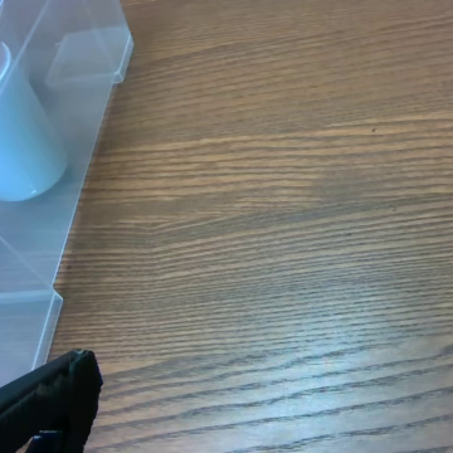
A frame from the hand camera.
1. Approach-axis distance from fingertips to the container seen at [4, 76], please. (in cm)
14.2 cm
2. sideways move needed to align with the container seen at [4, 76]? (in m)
left: 0.142 m
